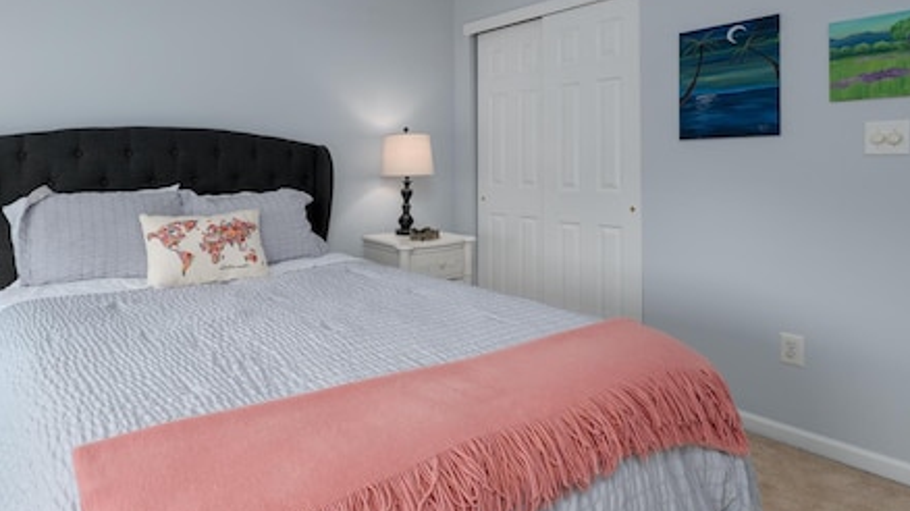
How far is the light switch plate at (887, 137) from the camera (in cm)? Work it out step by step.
Edges: (863, 137), (909, 137)
Physical size ≈ 17.3 cm
Apparent size = 909 - 863 = 46 px
Focal length ≈ 640 px
Distance = focal length * physical size / apparent size = 640 * 17.3 / 46 = 240.7 cm
